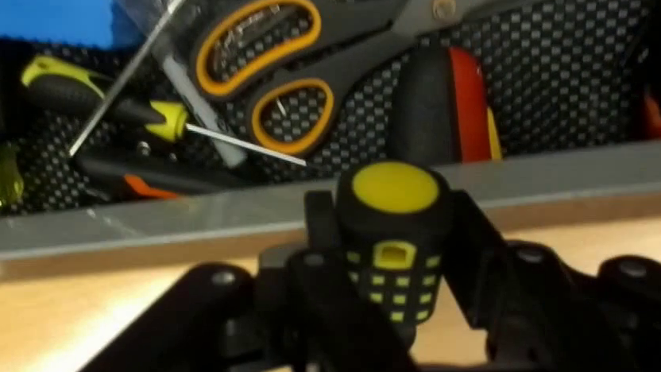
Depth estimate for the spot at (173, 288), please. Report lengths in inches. It's 4.4 inches away.
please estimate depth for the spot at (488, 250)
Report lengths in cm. It's 12.8 centimetres away.
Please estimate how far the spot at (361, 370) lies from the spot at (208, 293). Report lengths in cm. Roughly 3.9 centimetres in a straight line.
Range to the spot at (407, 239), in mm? The camera is 140 millimetres from the spot at (407, 239).
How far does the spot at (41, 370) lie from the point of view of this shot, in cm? 19.5 centimetres, roughly.
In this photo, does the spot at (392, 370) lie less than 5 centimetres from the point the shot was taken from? No.
